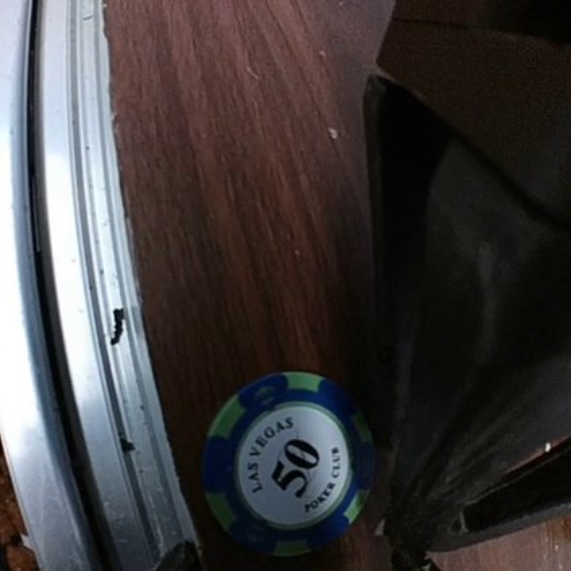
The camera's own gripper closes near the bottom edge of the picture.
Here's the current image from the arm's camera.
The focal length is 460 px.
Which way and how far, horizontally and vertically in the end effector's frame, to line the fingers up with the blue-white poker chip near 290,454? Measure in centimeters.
Left: 0.1 centimeters / up: 2.3 centimeters.
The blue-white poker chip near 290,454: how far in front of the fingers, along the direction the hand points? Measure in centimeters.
About 1.3 centimeters.
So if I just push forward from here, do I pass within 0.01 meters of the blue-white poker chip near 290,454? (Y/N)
N.
